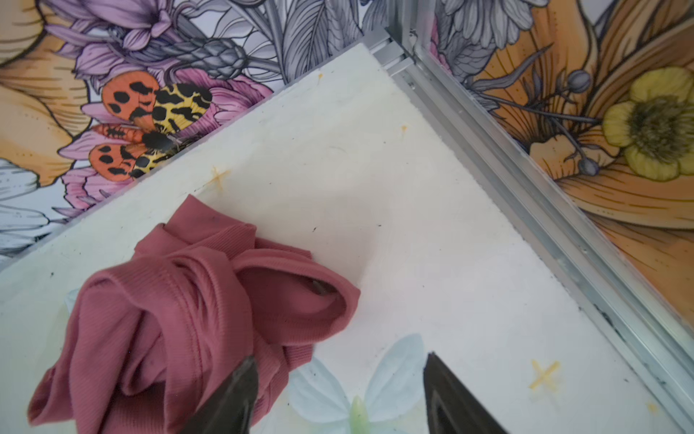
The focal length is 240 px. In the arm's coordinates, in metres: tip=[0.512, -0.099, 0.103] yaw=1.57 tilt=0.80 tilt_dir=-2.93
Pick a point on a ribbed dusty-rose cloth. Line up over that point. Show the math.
Ribbed dusty-rose cloth: pixel (215, 296)
Spot straight below the gripper: (363, 341)
Offset right in the image ≈ -0.068 m
Offset up in the image ≈ 0.028 m
Image right, in the arm's axes = (cos(yaw), sin(yaw)) = (cos(1.57), sin(1.57)) = (0.001, 1.000)
Image up, in the arm's axes = (-sin(yaw), cos(yaw)) = (-1.000, 0.001)
Move = offset right · image right + offset up · image up = -0.068 · (0.001, 1.000) + 0.028 · (-1.000, 0.001) = (-0.028, -0.068) m
Goal = tip + move = (0.512, -0.099) + (-0.028, -0.068) = (0.484, -0.167) m
Distance to move = √((-0.028)² + (-0.068)²) = 0.074 m
Lined up before moving (within 0.02 m)? 0.074 ≥ 0.02, so no
